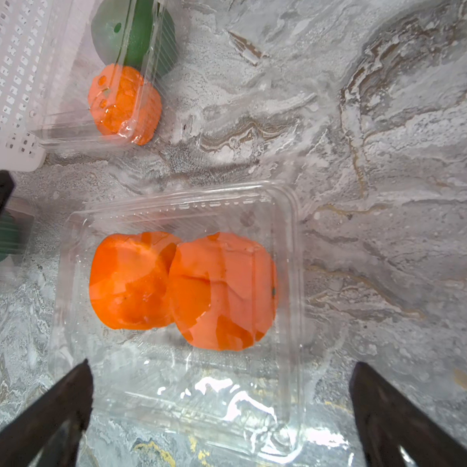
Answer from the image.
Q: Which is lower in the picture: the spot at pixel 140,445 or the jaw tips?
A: the spot at pixel 140,445
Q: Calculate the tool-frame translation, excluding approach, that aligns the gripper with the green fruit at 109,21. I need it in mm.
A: 100mm left / 138mm up
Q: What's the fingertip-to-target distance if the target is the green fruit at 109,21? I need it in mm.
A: ~283mm
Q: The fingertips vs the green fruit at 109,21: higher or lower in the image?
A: lower
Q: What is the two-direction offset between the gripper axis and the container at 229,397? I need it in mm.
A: 8mm right / 105mm down
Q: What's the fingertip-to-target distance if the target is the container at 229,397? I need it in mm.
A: ~121mm
